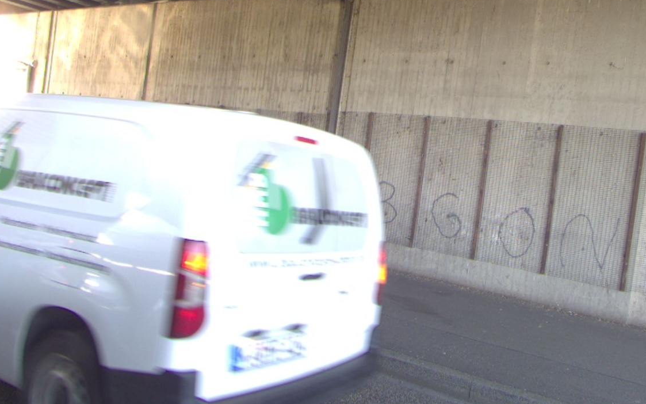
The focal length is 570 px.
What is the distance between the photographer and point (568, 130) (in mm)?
7444

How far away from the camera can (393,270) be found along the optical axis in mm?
3742

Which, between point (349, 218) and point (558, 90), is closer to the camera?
point (349, 218)

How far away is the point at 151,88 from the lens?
13235 millimetres

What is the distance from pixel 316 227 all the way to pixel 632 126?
5.80 metres

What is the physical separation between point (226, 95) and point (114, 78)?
3848mm

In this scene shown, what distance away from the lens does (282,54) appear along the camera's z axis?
10791mm

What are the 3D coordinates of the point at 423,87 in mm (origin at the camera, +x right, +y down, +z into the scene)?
(1607, -1752, 8875)

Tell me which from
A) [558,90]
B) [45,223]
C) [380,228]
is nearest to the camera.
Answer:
[45,223]

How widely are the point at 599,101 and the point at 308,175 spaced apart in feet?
19.0

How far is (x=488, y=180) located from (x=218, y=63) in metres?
6.33

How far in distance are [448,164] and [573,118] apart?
1951 millimetres

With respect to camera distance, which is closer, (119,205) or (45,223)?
(119,205)

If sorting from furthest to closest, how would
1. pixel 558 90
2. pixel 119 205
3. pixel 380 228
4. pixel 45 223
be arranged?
pixel 558 90 → pixel 380 228 → pixel 45 223 → pixel 119 205

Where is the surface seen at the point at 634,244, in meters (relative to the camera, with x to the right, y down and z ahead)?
(3.99, 0.53, 6.86)

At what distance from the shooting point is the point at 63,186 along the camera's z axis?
10.0ft

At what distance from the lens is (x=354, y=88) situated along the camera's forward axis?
9.71m

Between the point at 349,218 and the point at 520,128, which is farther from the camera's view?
the point at 520,128

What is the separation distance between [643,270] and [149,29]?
36.9 feet

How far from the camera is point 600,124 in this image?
7.19 metres

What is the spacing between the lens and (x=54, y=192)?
10.2 ft

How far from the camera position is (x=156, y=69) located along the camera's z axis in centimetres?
1314

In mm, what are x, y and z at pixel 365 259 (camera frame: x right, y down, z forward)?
(258, 321, 3325)
